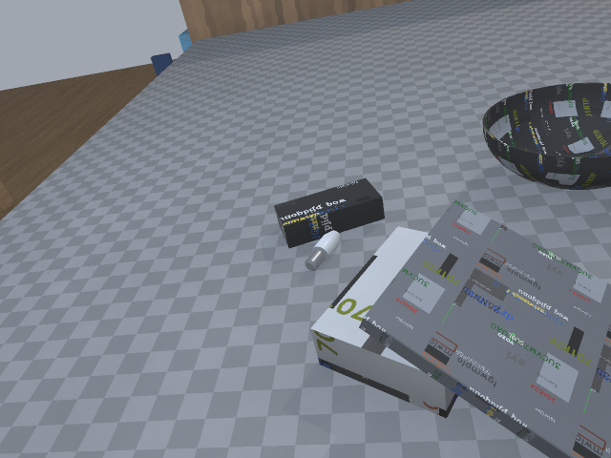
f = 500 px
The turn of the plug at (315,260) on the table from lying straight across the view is 60°.
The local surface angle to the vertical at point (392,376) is 0°.
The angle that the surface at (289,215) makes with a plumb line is 90°.
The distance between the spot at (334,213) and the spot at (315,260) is 44mm.
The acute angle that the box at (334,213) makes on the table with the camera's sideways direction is 15°.
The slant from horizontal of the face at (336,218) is 90°.
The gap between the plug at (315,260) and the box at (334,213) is 7mm.
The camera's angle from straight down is 57°.
